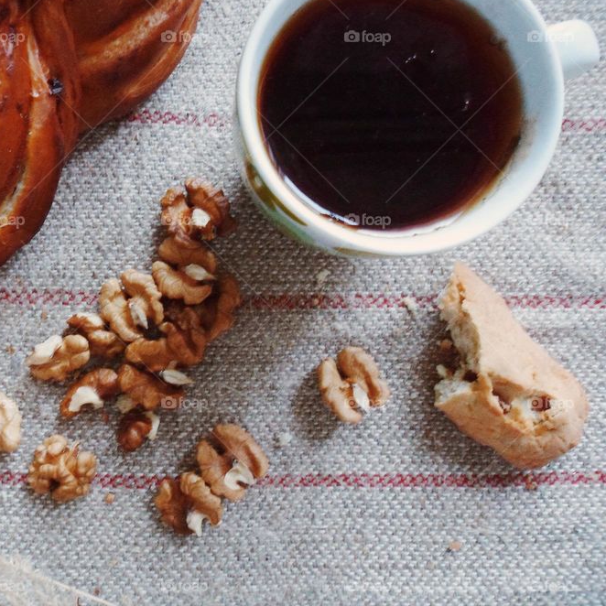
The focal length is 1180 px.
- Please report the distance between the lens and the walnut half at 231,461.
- approx. 35.5 cm
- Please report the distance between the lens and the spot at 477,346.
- approx. 35.1 cm
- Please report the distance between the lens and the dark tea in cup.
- approx. 31.6 cm
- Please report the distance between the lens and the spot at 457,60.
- approx. 31.6 cm
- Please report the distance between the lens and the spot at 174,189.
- approx. 35.7 cm
